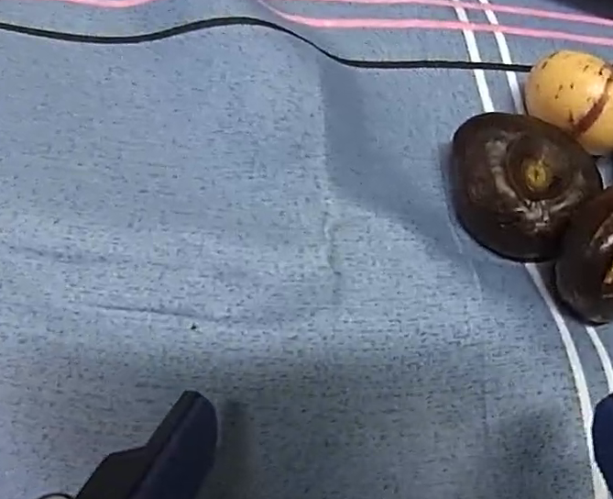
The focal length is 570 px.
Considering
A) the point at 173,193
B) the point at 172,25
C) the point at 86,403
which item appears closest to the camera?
the point at 86,403

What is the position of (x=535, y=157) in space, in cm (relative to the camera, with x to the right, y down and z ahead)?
(6.7, -2.7, 15.5)

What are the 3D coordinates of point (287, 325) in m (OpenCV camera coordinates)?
(-0.005, 0.019, 0.145)

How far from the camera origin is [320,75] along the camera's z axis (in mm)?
179

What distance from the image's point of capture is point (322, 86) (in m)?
0.177

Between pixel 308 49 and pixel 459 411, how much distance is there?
125 millimetres

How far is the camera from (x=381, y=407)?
0.451 ft

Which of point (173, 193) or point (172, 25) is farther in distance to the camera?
point (172, 25)

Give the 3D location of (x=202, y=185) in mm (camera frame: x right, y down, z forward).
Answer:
(-30, -18, 158)

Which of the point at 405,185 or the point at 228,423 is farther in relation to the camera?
the point at 405,185

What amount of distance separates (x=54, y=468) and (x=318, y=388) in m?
0.071

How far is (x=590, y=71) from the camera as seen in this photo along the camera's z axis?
0.156m

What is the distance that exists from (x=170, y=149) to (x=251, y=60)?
0.041m

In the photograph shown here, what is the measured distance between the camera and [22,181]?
0.505 ft

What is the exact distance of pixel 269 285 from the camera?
5.83 inches

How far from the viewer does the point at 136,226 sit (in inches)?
5.96

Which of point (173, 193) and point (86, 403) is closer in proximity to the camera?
point (86, 403)

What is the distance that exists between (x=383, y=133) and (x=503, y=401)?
0.300 ft

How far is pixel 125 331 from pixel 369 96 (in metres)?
0.109

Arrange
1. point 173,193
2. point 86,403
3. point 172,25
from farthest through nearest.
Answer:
point 172,25 > point 173,193 > point 86,403

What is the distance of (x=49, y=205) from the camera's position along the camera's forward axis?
0.496ft

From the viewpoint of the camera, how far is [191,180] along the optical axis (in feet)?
0.522

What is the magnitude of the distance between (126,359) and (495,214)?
0.108 metres
